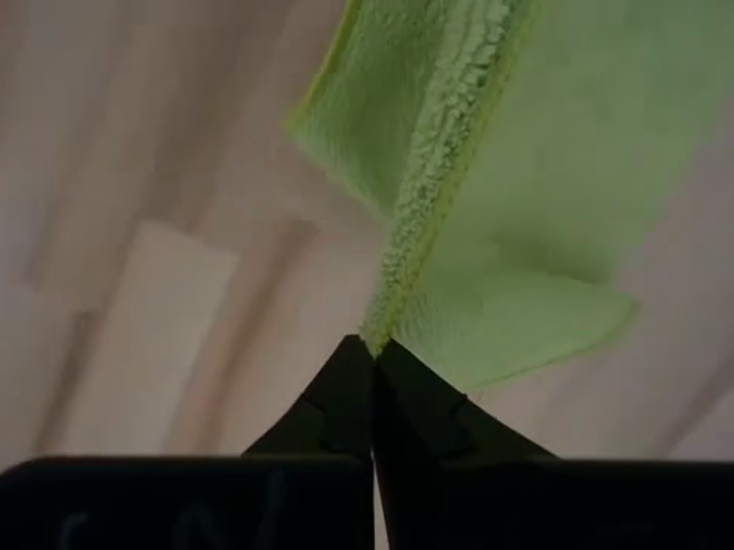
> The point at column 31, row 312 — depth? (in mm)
205 millimeters.
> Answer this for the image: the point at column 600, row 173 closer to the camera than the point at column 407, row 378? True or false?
False.
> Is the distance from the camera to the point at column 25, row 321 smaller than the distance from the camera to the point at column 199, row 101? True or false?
False.
